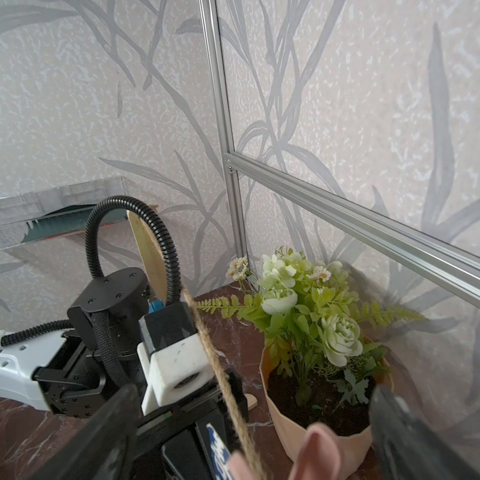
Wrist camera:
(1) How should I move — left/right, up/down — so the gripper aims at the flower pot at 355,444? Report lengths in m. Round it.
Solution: right by 0.14 and down by 0.29
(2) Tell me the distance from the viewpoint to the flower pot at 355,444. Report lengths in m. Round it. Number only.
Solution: 0.36
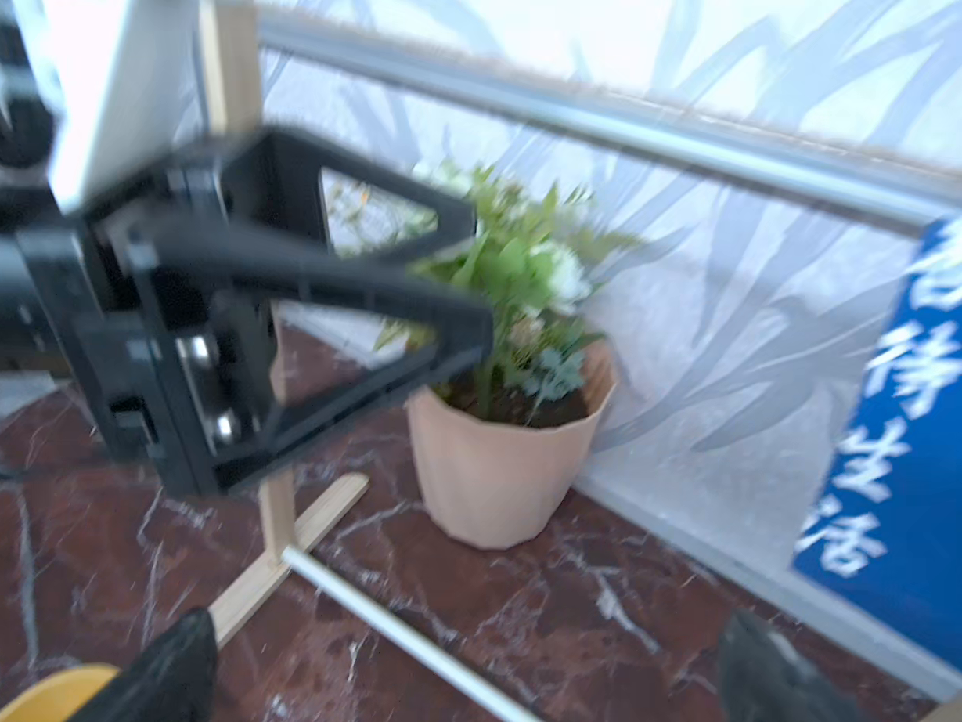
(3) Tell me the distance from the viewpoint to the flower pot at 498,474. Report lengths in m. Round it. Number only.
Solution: 0.46
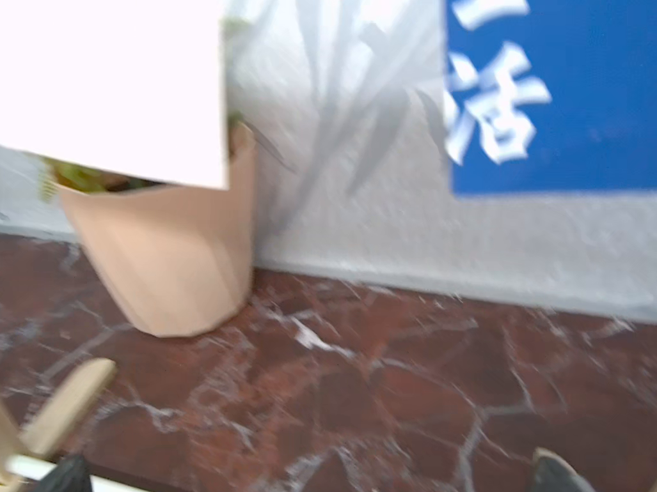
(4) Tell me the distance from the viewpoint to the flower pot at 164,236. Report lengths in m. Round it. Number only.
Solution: 0.39
